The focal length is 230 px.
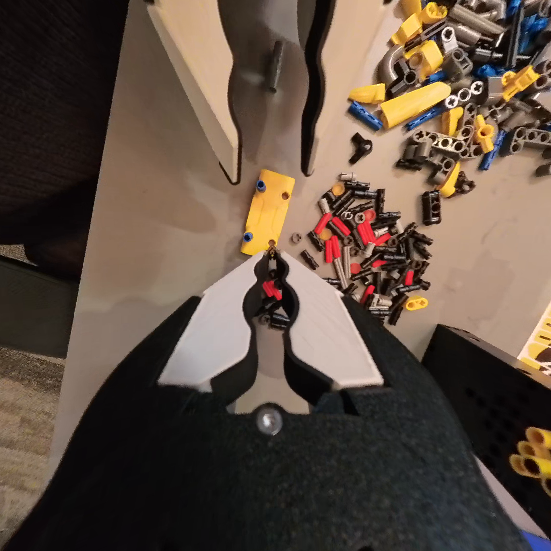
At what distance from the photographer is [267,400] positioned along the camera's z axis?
7.69 inches

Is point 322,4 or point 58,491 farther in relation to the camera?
point 322,4

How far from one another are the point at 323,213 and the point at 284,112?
0.07 m

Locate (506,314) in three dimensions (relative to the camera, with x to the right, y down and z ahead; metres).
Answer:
(0.182, 0.031, 0.182)

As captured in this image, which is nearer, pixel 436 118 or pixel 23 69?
pixel 23 69

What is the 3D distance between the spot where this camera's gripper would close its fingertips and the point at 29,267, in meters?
0.26

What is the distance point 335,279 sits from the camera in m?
0.17

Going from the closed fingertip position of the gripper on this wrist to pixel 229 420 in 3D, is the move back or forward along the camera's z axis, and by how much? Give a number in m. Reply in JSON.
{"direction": "back", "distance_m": 0.100}

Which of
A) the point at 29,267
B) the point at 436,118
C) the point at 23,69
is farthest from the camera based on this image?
the point at 29,267

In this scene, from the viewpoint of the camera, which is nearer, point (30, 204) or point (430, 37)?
point (430, 37)

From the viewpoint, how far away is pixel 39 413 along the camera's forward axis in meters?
1.01

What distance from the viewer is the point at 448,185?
15.3cm

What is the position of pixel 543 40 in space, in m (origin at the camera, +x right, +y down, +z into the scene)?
(0.153, -0.134, 0.131)

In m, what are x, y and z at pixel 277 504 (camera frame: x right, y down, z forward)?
(0.000, 0.040, 0.041)

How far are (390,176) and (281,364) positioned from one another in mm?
161

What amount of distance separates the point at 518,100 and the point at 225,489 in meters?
0.24

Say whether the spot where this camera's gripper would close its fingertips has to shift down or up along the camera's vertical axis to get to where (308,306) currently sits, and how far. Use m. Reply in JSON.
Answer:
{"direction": "down", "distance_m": 0.026}

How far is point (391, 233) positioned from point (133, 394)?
0.17m

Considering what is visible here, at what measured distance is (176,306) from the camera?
0.574ft

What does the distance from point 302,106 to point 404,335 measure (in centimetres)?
18.2

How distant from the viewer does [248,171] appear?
15.6 cm

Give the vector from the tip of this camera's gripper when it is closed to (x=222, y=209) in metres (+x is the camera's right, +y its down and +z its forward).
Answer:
(-0.037, -0.031, 0.008)

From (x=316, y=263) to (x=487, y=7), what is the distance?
17.7 centimetres

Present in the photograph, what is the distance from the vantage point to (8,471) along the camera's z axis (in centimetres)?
107.1

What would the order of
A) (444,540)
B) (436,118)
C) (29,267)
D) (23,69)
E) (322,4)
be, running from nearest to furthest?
(444,540) → (322,4) → (23,69) → (436,118) → (29,267)

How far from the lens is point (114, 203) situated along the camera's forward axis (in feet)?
0.52

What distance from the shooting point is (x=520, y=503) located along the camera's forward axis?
109mm
